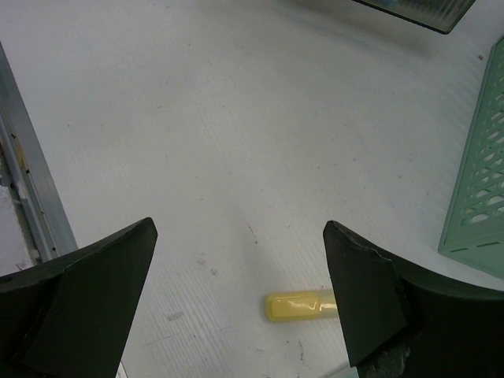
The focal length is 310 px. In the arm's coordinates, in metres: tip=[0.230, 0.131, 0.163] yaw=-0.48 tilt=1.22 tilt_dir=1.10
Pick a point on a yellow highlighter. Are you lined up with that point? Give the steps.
Yellow highlighter: at (291, 306)
Going straight down, the gripper lands at: (247, 263)
Offset right in the picture ~ 0.039 m
Offset up in the picture ~ -0.037 m
Picture right, in the arm's axes = (cos(yaw), sin(yaw)) = (cos(-0.48), sin(-0.48)) = (0.887, -0.462)
Picture up, in the arm's axes = (-sin(yaw), cos(yaw)) = (0.462, 0.887)
Move = offset right * picture right + offset up * picture up = 0.039 * (0.887, -0.462) + (-0.037) * (0.462, 0.887) = (0.017, -0.051) m
Target = tip + move = (0.230, 0.131) + (0.017, -0.051) = (0.247, 0.080) m
Distance to move = sqrt(0.017**2 + (-0.051)**2) = 0.054 m
Lined up (within 0.02 m)? 0.054 >= 0.02, so no
